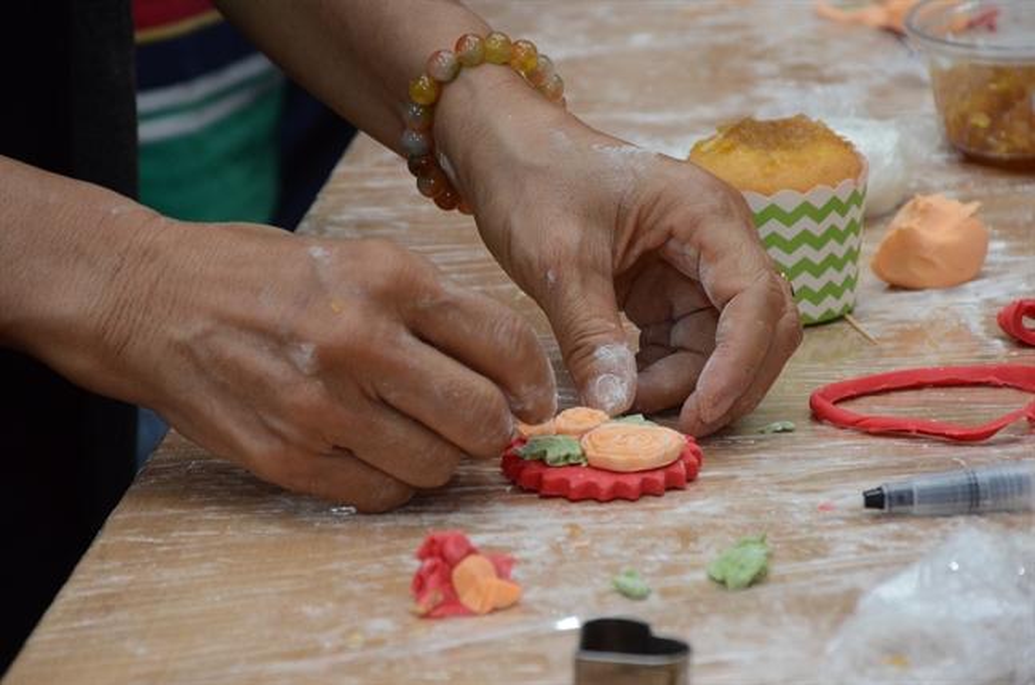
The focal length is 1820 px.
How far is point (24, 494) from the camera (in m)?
0.683
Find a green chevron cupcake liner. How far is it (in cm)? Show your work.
Pixel: (815, 243)
Opposite edges: (805, 194), (831, 318)
Apparent size = √((831 − 805)² + (318 − 194)²) = 127 px
Real size ≈ 4.5 cm
Distance from the camera = focal length × real size / apparent size = 1820 × 4.5 / 127 = 64.5 cm
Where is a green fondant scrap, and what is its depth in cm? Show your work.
Pixel: (553, 451)
Opposite edges: (518, 447), (585, 455)
Apparent size = √((585 − 518)² + (455 − 447)²) = 67 px
Real size ≈ 2.0 cm
Distance from the camera = focal length × real size / apparent size = 1820 × 2.0 / 67 = 54.3 cm
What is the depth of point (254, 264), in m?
0.515
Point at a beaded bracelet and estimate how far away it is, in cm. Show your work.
Pixel: (446, 74)
Opposite edges: (409, 170), (518, 40)
Apparent size = √((518 − 409)² + (170 − 40)²) = 170 px
Real size ≈ 6.0 cm
Distance from the camera = focal length × real size / apparent size = 1820 × 6.0 / 170 = 64.2 cm
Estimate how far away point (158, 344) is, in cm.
51.5
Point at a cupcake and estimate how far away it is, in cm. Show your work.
Pixel: (797, 203)
Opposite edges: (753, 118), (853, 305)
Apparent size = √((853 − 753)² + (305 − 118)²) = 212 px
Real size ≈ 7.4 cm
Distance from the camera = focal length × real size / apparent size = 1820 × 7.4 / 212 = 63.5 cm
